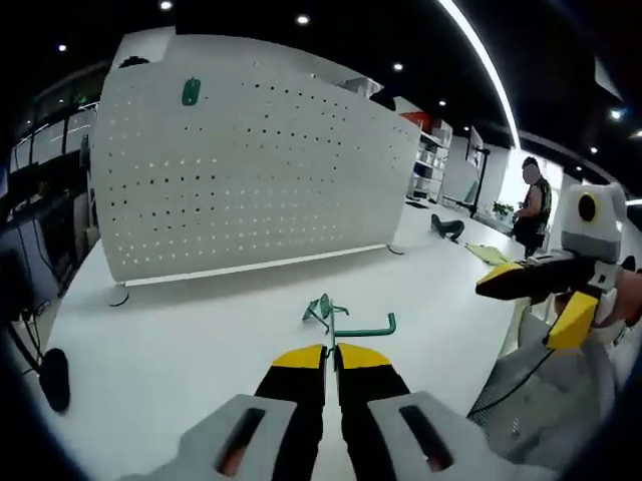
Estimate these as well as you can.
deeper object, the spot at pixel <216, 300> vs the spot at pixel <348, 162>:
The spot at pixel <348, 162>
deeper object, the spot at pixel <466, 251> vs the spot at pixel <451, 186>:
The spot at pixel <451, 186>
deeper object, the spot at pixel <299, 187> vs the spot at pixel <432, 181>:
The spot at pixel <432, 181>
